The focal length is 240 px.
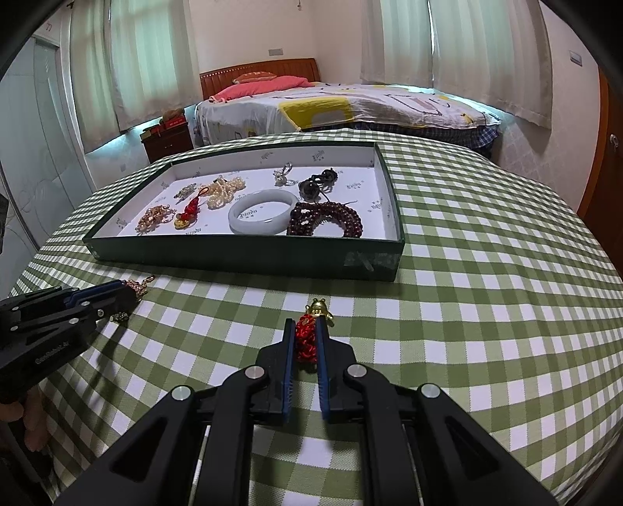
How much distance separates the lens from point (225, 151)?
0.307 m

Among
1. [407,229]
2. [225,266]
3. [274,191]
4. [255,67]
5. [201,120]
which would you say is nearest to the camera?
[225,266]

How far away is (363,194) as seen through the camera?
232mm

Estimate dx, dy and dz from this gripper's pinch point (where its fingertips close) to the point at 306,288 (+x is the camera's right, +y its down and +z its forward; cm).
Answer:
(0.1, -2.3, 2.5)

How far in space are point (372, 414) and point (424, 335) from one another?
0.081 metres

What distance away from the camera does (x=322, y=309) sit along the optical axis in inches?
5.36

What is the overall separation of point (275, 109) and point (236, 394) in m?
0.628

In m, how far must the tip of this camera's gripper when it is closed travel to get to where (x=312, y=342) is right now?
0.016

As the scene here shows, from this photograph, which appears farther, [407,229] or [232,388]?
[407,229]

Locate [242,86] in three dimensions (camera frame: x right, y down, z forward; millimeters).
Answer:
(-543, -1623, 1633)

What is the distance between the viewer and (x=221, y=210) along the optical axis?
240 millimetres

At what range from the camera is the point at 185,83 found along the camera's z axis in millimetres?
1567

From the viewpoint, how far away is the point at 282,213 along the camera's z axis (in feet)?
0.656

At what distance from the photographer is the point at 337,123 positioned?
0.572 m

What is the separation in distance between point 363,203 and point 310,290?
11.4 centimetres

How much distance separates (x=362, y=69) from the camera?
60.92 inches

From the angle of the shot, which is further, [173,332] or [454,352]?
[173,332]

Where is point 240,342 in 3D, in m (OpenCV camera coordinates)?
(-0.036, 0.043, 0.130)

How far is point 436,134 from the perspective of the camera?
0.751 metres

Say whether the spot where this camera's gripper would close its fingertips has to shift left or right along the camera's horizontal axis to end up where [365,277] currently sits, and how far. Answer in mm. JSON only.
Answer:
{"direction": "right", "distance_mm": 39}

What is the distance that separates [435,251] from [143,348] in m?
0.225

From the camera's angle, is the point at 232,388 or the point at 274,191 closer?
the point at 232,388

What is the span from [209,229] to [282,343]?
0.162m

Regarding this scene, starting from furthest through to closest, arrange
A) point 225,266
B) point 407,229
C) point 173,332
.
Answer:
point 407,229 → point 225,266 → point 173,332

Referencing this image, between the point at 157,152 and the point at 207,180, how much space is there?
199.5cm

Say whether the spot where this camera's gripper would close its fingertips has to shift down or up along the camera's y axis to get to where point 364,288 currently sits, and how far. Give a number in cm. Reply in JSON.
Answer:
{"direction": "up", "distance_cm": 2.3}

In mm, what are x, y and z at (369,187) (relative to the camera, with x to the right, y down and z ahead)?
(72, -87, 243)
